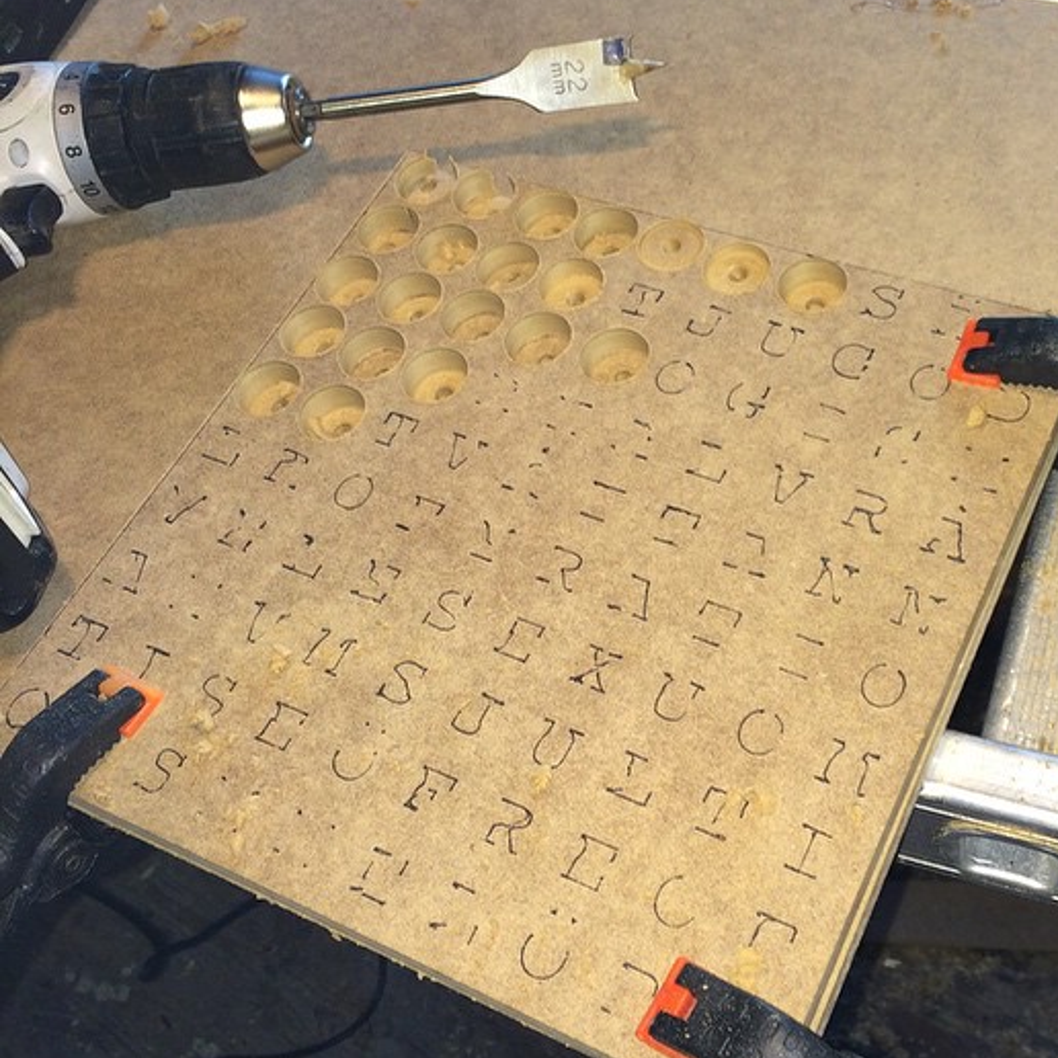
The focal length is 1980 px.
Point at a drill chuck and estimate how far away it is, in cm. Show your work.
Location: (175, 128)
Edges: (60, 138), (302, 117)
Span in pixels = sqrt((302 - 60)^2 + (138 - 117)^2) = 243 px
Physical span: about 8.5 cm
Distance from the camera = focal length * physical span / span in pixels = 1980 * 8.5 / 243 = 69.3 cm
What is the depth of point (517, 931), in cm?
56.7
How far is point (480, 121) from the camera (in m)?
0.755
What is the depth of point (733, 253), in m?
0.695
